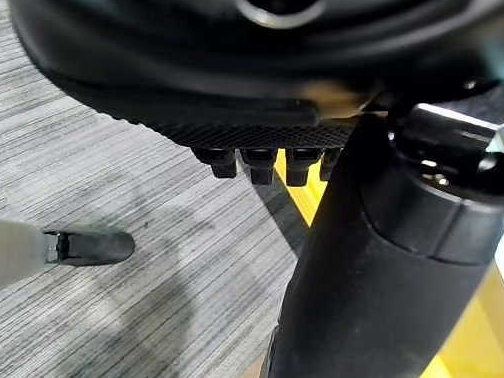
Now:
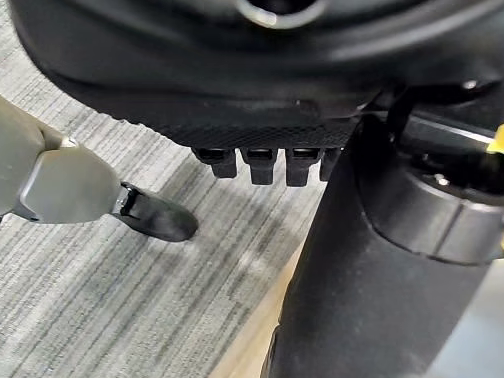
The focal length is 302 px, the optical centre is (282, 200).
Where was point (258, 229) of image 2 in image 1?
[226, 340]
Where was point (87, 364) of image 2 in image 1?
out of view
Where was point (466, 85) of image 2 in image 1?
on the gripper
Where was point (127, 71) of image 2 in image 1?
on the gripper
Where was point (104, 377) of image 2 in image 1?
out of view
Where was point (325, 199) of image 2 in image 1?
on the gripper
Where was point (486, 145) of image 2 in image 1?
on the gripper
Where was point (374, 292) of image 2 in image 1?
on the gripper
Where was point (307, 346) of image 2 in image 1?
on the gripper
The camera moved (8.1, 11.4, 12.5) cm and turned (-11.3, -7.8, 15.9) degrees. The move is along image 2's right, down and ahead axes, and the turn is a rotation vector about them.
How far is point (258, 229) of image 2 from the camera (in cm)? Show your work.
In image 1: (226, 340)
Lens distortion: small
With the camera's turn undone = (226, 340) rotated by (11.3, 7.8, -15.9) degrees = (299, 276)
Parallax in y = 276 - 229 = 47 px
Pixels from centre = 276 - 200 = 76 px
Depth = (focal length * move down - pixels from centre * move ahead) / parallax = (302 * 11.4 - 76 * 12.5) / 47 = (3442.8 - 950) / 47 = 2492.8 / 47 = 53.0 cm
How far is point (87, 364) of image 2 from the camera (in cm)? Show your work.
In image 1: out of view, so can't triangulate
Depth by eye ~ 46.2 cm
